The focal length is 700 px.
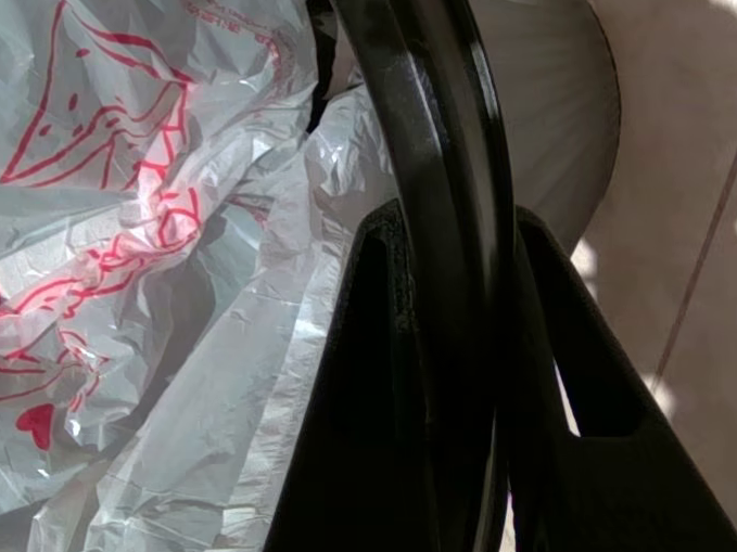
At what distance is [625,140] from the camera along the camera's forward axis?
0.342m

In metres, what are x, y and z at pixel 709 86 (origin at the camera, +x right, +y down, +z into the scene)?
(0.162, -0.090, 0.319)

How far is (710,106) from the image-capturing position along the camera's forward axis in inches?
12.66

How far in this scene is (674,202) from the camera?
0.342 m

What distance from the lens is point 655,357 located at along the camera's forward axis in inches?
14.62

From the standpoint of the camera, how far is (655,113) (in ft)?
1.092

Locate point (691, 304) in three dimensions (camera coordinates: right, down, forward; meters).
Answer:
(0.168, 0.015, 0.355)

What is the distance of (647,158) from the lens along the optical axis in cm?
34.1

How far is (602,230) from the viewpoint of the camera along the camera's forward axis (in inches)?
14.25

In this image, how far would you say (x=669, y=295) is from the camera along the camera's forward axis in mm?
359

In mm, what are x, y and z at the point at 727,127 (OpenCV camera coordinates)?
(171, -71, 321)

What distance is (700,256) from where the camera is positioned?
34.5 centimetres
